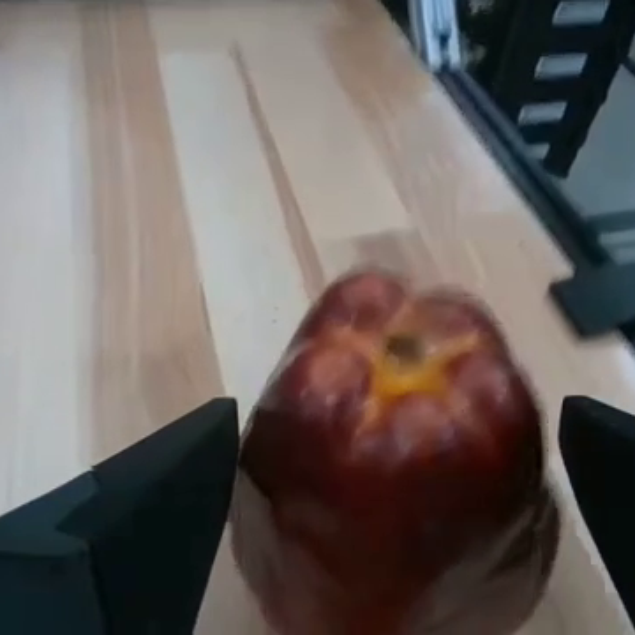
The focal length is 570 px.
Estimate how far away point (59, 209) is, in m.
0.23
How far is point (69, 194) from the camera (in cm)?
23.2
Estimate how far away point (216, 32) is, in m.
0.33
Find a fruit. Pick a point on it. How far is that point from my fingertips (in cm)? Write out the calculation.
Where the fingertips would meet: pixel (408, 424), depth ≈ 11.0 cm
Fruit: pixel (395, 441), depth ≈ 8.7 cm
Forward = object depth - fingertip depth = 8.7 - 11.0 = -2.3 cm
Right of the fingertips ≈ -0.4 cm
Down from the fingertips ≈ -0.1 cm
Total distance = √(forward² + right² + down²) = √((-2.3)² + (-0.4)² + (-0.1)²) = 2.3 cm
